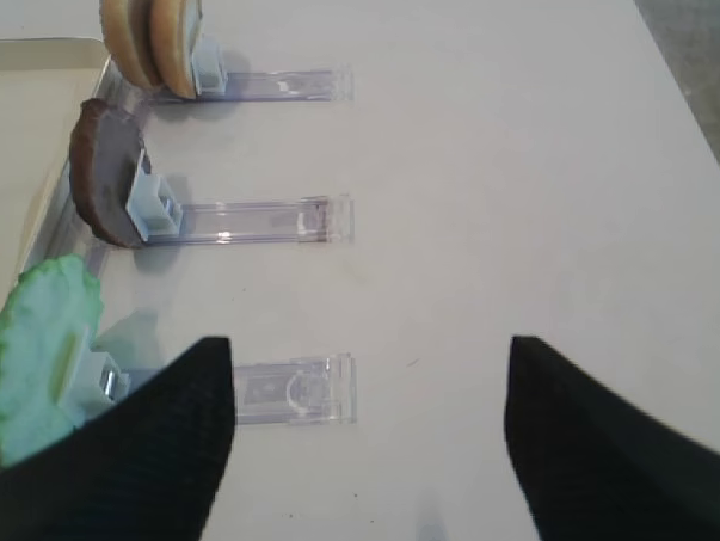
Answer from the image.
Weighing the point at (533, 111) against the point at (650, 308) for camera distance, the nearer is the point at (650, 308).
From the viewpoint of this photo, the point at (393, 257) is 389 mm away.
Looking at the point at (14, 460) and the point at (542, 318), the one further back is the point at (542, 318).
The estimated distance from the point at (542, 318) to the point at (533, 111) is 195 mm.
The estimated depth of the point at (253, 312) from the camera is 368 mm.
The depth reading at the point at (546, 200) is 415 mm.
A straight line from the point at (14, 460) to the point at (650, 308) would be 348 mm long.
